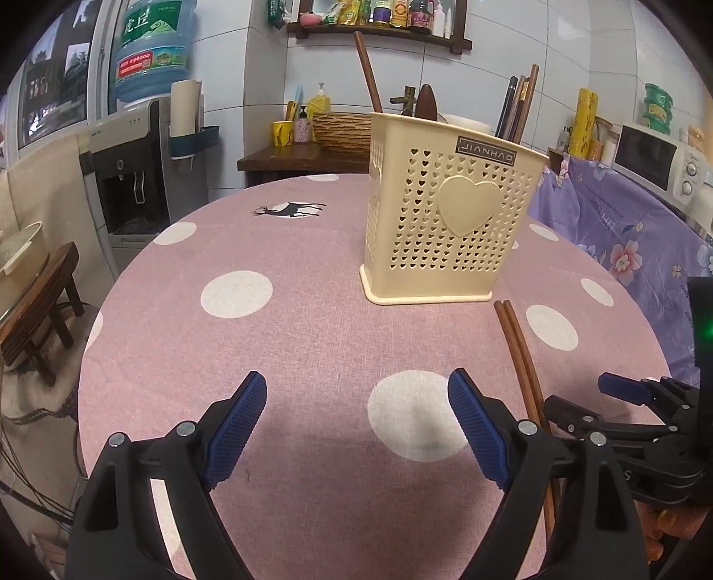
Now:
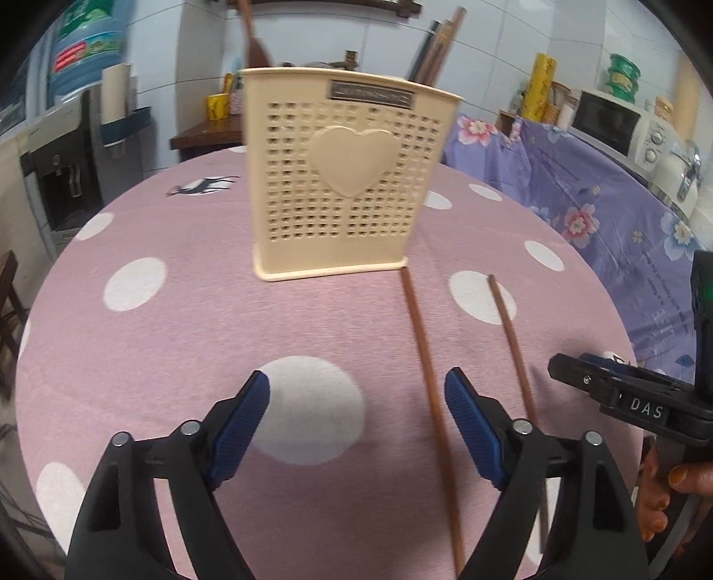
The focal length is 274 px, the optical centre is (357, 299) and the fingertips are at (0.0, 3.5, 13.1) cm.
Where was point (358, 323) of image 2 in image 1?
[461, 345]
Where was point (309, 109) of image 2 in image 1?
[440, 158]
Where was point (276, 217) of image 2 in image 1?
[399, 248]
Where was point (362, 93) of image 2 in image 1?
[480, 150]
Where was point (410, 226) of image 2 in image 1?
[499, 264]
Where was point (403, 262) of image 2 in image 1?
[489, 295]
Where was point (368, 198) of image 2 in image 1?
[473, 238]
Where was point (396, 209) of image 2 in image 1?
[492, 249]
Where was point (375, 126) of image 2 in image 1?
[486, 178]
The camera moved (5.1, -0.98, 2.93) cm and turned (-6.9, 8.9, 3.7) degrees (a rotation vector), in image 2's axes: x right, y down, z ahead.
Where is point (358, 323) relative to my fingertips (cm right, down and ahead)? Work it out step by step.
Match in image 1: (461, 345)
Lens distortion: too large to triangulate
Estimated depth ≈ 19.2 cm
Right of the camera = (x − centre x) × depth / focal length = (358 − 357) × 19.2 / 274 = 0.1 cm
Down from the camera = (y − centre y) × depth / focal length = (323 − 299) × 19.2 / 274 = 1.7 cm
Offset = (right, down, depth) − fingertips = (0.1, 1.7, 19.2) − (0.0, 3.5, 13.1) = (0.1, -1.8, 6.1) cm
Would closing now pinch that exact spot? no
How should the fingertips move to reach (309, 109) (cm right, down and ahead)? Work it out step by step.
Match in image 1: (440, 158)
Lens distortion: too large to triangulate
Estimated depth ≈ 12.4 cm
Right of the camera ≈ -2.7 cm
Down from the camera ≈ -10.6 cm
Offset = (right, down, depth) − fingertips = (-2.7, -10.6, 12.4) − (0.0, 3.5, 13.1) = (-2.7, -14.1, -0.7) cm
Would closing now pinch that exact spot? no
